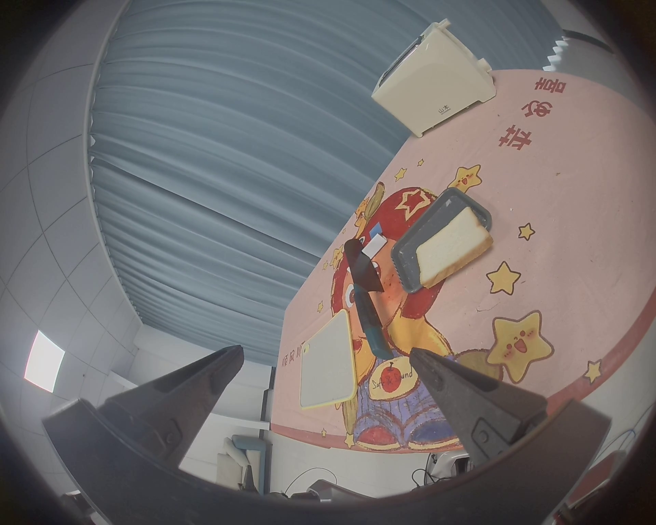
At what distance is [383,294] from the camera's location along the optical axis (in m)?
0.307

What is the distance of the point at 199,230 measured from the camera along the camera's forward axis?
112.7cm

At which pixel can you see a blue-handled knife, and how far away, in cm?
[365, 295], 26.7 cm

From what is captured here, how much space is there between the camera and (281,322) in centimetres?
201.5

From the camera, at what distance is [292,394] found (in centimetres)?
47.0

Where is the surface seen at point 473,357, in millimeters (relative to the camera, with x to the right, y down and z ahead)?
(150, 98, 137)

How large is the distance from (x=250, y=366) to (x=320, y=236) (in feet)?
10.773

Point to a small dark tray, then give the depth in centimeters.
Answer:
(414,242), 27.4 centimeters

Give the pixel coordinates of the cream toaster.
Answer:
[432,79]

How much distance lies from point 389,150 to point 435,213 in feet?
2.673

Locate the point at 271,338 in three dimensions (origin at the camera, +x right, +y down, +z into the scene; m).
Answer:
(-0.802, 1.072, 2.314)

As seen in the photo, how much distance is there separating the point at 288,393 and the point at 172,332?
11.018 feet

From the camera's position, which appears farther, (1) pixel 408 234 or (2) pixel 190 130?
(2) pixel 190 130

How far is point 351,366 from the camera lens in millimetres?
297

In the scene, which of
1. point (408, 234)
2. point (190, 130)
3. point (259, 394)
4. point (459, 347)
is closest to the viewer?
point (459, 347)

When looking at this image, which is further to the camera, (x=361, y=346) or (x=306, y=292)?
(x=306, y=292)

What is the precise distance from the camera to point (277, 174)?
0.934 metres

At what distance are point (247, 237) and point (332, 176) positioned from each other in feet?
2.310

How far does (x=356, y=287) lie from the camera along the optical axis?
279mm

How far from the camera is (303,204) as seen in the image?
3.540 ft
